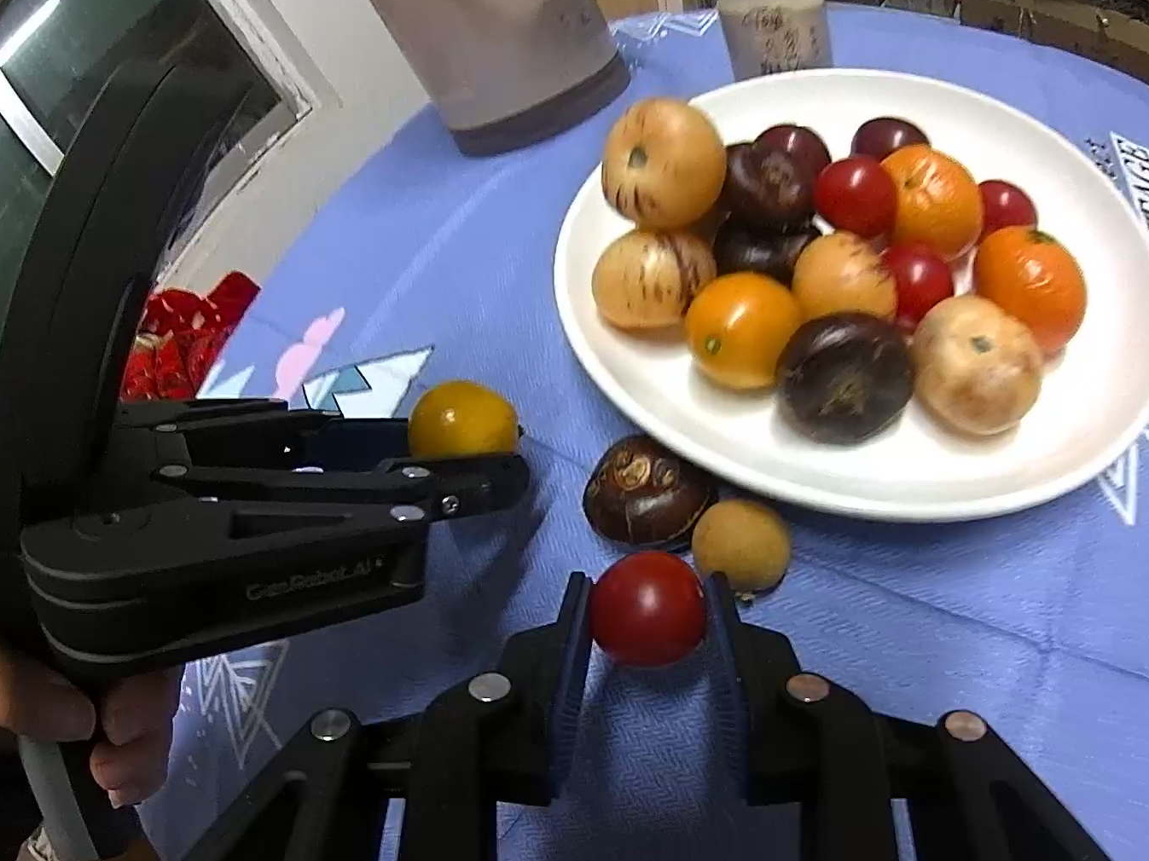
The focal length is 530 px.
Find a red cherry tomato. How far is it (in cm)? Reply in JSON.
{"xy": [646, 609], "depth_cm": 10.8}
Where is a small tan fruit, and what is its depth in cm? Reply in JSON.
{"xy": [740, 542], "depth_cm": 13.9}
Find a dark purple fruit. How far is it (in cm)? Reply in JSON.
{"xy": [646, 489], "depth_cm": 15.6}
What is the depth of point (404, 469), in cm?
12.3
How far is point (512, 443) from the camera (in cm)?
16.5
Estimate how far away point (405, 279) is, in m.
0.291
